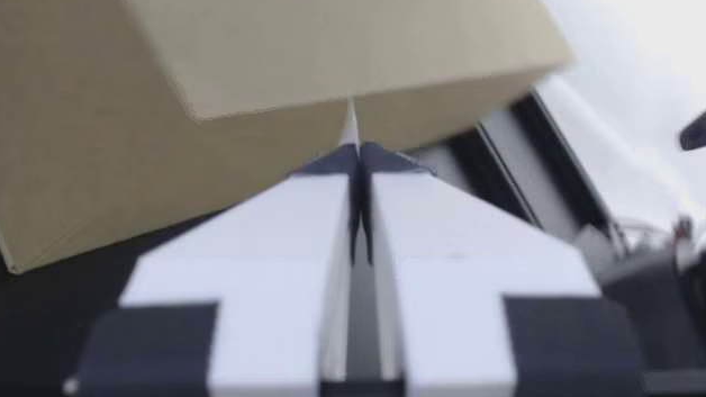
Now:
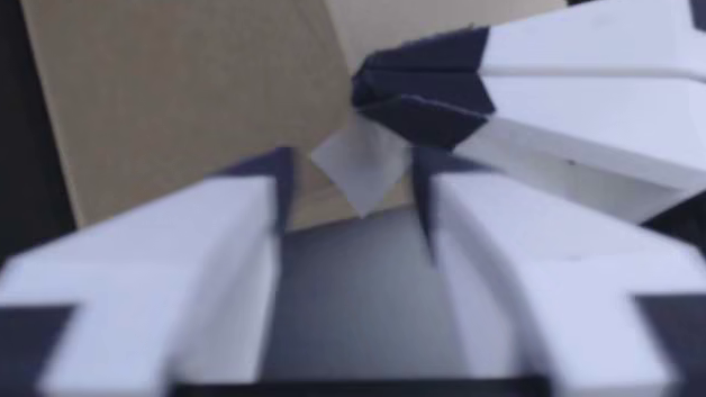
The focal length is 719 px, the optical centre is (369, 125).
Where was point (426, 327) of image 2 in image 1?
[351, 283]
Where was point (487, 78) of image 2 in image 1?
moved
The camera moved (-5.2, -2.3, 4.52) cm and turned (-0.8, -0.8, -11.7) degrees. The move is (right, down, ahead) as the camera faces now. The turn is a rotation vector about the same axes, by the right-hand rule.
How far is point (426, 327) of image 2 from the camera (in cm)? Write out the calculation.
Match in image 1: (351, 283)
Lens distortion: small
Corrected for the turn = (351, 283) rotated by (0.8, 0.8, 11.7) degrees = (330, 267)
Shift in x = 330 − 426 = -96 px
Pixels from centre = 330 − 369 = -39 px
Depth = (focal length × move right − pixels from centre × move ahead) / shift = (719 × (-5.2) − (-39) × 4.52) / (-96) = (-3738.8 − (-176.28)) / (-96) = -3562.52 / (-96) = 37.1 cm
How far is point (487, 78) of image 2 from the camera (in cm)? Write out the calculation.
Match in image 1: it moved, so can't triangulate
Estimated depth ≈ 14.4 cm
